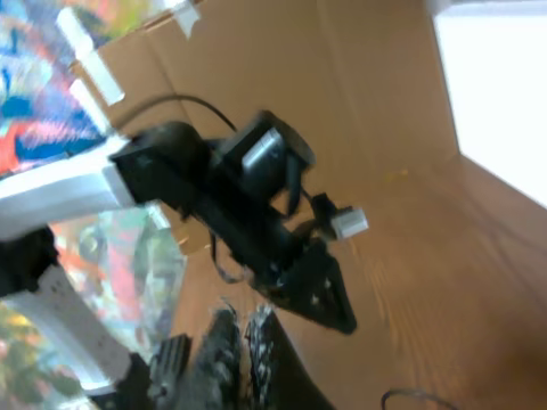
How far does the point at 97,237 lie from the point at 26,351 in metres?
0.612

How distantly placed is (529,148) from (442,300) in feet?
1.071

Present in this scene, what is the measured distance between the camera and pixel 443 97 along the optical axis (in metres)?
0.949

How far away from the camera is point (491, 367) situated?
1.706 ft

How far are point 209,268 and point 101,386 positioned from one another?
0.521 metres

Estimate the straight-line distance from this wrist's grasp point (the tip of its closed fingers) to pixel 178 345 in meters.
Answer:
0.731

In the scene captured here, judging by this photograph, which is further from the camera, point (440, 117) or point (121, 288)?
point (121, 288)

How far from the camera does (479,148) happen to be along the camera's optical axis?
2.955ft

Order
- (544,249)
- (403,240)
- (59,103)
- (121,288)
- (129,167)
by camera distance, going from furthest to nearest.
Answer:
1. (121,288)
2. (59,103)
3. (403,240)
4. (544,249)
5. (129,167)

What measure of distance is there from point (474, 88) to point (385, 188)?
0.300 meters

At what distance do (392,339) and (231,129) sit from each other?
61.9 centimetres

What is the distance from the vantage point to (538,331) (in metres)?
0.538

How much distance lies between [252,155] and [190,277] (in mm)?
742

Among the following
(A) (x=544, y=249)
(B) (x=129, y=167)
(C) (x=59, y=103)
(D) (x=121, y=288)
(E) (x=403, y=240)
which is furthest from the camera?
(D) (x=121, y=288)

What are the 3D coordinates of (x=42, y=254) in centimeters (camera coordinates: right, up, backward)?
(-27.8, -6.0, -42.1)

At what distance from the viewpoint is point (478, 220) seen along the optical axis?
0.766 m

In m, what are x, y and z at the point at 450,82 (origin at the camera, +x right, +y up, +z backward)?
(0.417, 0.290, -0.910)

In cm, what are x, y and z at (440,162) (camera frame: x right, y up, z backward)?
(43.0, 11.1, -99.8)

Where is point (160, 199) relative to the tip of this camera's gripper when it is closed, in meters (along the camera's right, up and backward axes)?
(-0.093, 0.039, -0.230)

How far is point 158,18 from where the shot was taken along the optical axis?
83.3 cm

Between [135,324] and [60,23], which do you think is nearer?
[60,23]

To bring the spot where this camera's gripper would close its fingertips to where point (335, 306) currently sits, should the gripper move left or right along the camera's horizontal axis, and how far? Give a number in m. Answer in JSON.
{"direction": "right", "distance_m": 0.070}

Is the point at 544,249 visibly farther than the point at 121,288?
No

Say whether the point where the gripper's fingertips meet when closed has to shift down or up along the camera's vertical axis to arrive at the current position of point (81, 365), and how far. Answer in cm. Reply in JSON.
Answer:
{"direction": "down", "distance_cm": 18.0}

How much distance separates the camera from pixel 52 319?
43.4 centimetres

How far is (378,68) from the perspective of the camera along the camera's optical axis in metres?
0.911

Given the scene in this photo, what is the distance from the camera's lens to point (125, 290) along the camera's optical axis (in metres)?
1.188
